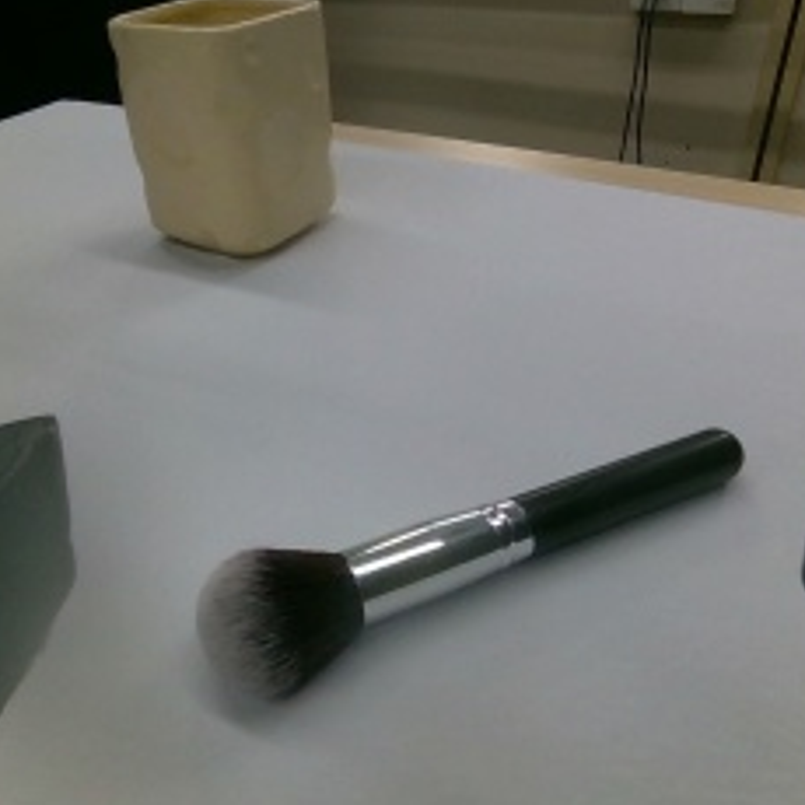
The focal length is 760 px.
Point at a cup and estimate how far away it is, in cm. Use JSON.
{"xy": [222, 54], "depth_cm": 31.9}
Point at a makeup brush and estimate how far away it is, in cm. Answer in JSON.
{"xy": [288, 603], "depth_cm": 17.7}
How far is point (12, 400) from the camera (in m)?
0.290
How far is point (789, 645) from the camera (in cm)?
18.5
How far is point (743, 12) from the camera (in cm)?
127.2
